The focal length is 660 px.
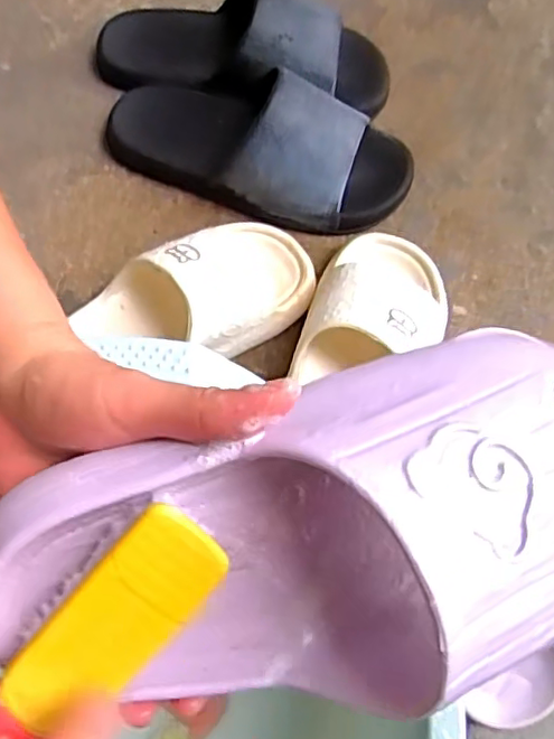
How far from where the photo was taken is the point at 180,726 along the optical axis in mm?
429

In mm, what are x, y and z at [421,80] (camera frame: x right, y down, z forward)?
(133, -269, 662)

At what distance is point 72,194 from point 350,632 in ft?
1.601

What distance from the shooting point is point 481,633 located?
0.194m

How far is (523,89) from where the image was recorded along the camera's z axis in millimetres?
663

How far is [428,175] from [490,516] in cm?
47.8

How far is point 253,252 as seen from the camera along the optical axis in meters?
0.562

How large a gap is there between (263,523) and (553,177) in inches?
20.35

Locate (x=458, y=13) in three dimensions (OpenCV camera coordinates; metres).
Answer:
(0.173, -0.342, 0.694)

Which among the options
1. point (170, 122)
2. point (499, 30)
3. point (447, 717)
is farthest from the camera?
point (499, 30)

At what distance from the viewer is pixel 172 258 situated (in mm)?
499

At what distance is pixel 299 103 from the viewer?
0.552 meters

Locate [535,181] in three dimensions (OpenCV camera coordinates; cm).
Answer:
(22.9, -16.4, 63.0)

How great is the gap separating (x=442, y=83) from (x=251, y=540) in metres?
0.561

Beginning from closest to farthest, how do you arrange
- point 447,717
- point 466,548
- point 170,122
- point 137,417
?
point 466,548, point 137,417, point 447,717, point 170,122

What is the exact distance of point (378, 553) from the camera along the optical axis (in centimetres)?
24.5

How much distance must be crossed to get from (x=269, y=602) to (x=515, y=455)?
3.94 inches

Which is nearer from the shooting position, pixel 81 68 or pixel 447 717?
pixel 447 717

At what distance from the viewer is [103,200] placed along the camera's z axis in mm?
598

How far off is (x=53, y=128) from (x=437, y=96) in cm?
35.8

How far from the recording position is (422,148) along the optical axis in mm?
635

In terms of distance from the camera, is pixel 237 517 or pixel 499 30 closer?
pixel 237 517

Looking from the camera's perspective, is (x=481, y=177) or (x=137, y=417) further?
(x=481, y=177)
